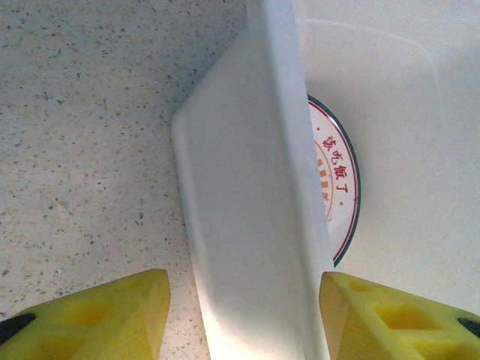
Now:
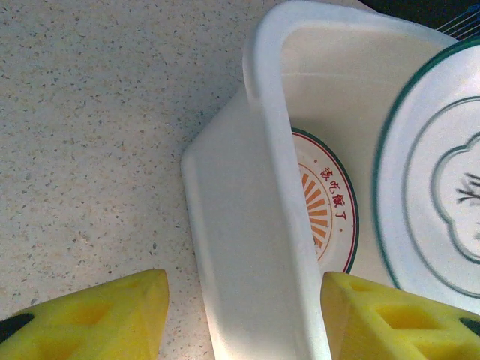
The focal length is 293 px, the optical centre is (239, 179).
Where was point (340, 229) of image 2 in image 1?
[341, 203]
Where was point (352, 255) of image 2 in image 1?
[352, 229]
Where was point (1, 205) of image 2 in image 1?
out of view
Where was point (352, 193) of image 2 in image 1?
[355, 165]
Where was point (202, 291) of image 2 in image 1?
[192, 264]
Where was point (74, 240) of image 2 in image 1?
[51, 207]
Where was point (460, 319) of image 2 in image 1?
on the gripper
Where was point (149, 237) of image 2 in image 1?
[135, 206]
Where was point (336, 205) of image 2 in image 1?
[337, 177]
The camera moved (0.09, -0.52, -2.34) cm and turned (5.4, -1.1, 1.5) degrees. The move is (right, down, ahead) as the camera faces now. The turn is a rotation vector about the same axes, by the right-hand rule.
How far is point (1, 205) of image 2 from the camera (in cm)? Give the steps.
In image 1: out of view, so can't triangulate
Estimated depth: about 21.2 cm
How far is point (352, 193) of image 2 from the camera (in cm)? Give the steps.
In image 1: (355, 165)
Lens distortion: small
Without the rotation = (355, 165) rotated by (-5.4, 1.1, -1.5) degrees = (361, 190)
Shift in x = 361 - 352 = 9 px, too small to triangulate
Estimated depth: about 32.6 cm
